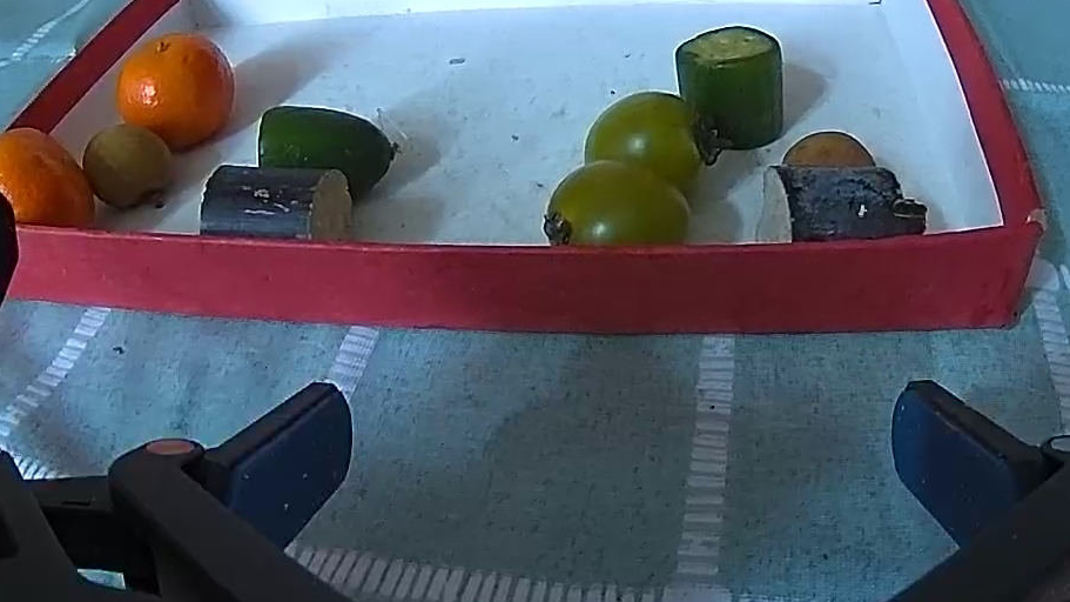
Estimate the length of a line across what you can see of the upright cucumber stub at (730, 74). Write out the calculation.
Physical size ≈ 3.9 cm
Edges: (716, 28), (754, 148)
Size in the image = sqrt((754 - 716)^2 + (148 - 28)^2) = 126 px
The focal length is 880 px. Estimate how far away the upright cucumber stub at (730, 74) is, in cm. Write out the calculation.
Distance = focal length * physical size / size in the image = 880 * 3.9 / 126 = 27.2 cm
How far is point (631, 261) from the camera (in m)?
0.19
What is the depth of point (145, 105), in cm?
26.7
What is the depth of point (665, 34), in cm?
33.1
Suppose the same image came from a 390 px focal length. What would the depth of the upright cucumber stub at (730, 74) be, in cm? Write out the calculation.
Distance = focal length * physical size / size in the image = 390 * 3.9 / 126 = 12.1 cm
